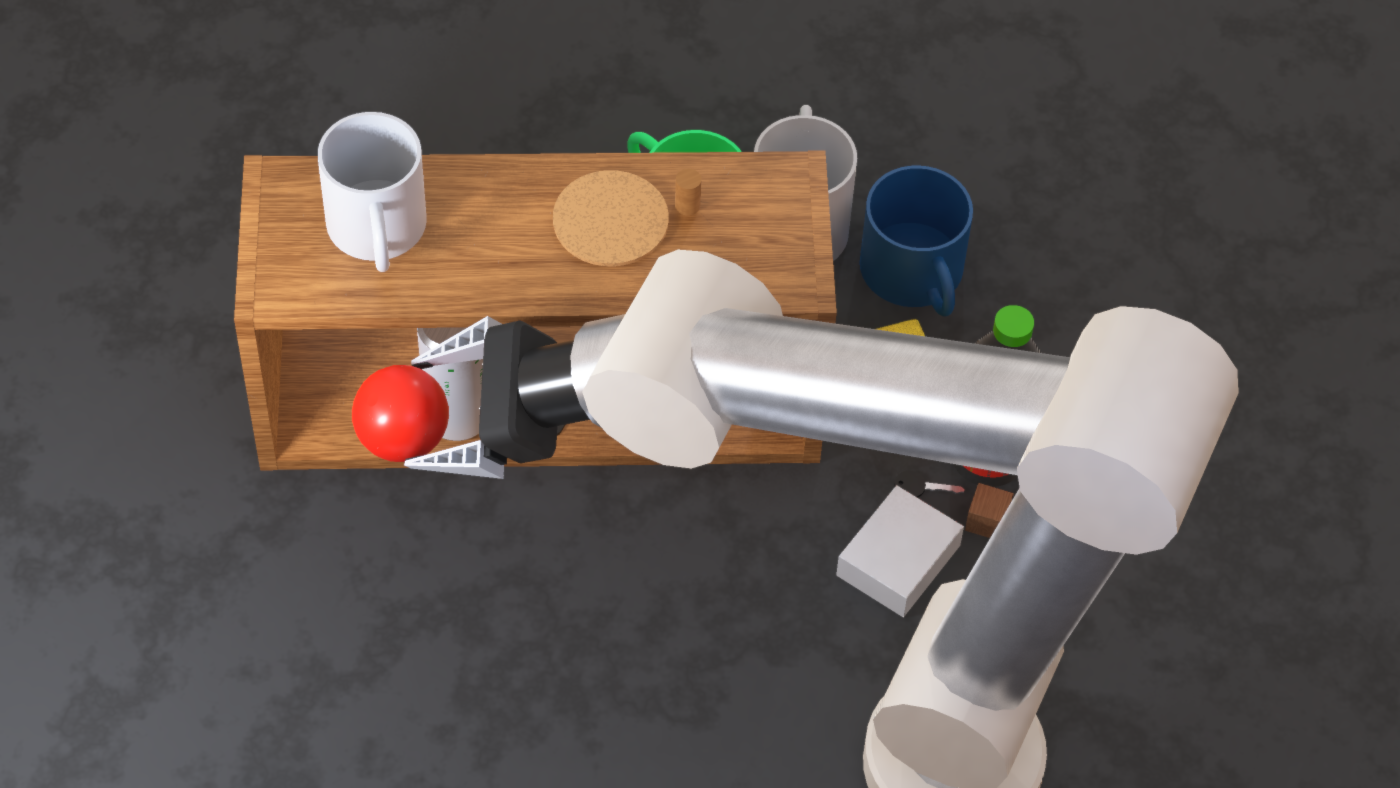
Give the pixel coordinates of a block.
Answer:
(987, 509)

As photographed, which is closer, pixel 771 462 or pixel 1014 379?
pixel 1014 379

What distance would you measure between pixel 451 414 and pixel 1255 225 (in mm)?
722

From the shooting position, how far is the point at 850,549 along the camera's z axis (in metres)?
2.437

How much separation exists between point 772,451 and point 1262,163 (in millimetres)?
534

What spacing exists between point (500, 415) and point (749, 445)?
0.344 metres

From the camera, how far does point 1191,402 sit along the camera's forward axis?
6.186 feet

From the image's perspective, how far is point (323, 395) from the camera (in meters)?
2.524

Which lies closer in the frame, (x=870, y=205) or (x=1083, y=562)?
(x=1083, y=562)

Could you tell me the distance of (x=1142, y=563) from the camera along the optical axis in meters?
2.474

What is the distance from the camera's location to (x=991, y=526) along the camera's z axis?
2.468 m

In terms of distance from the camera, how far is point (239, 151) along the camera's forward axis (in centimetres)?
267.7

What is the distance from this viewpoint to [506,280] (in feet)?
7.705

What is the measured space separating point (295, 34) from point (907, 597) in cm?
78.3

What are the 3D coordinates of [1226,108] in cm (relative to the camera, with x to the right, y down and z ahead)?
(46.5, -25.2, 273.3)

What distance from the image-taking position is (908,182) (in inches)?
102.41

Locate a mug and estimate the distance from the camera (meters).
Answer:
[916, 237], 2.641 meters

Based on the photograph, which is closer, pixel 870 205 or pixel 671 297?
pixel 671 297

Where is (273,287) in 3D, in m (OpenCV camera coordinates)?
(-0.322, -0.081, 2.339)
